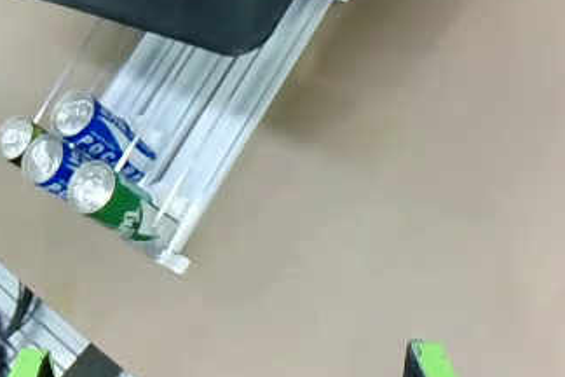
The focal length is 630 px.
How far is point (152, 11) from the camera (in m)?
0.589
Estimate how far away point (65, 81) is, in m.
0.837
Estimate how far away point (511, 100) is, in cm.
60.0
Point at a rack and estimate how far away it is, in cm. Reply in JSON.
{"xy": [192, 100], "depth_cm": 73.5}
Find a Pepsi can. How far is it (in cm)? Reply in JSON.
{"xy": [47, 164], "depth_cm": 60.0}
